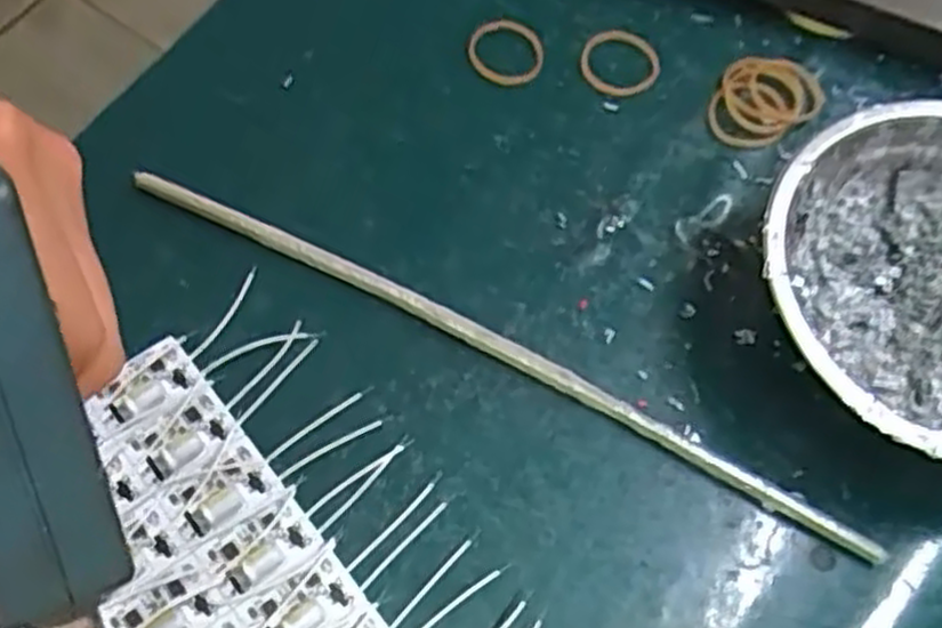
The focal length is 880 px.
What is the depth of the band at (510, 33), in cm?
34.2
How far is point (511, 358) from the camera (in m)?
0.295
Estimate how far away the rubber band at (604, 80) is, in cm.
34.2
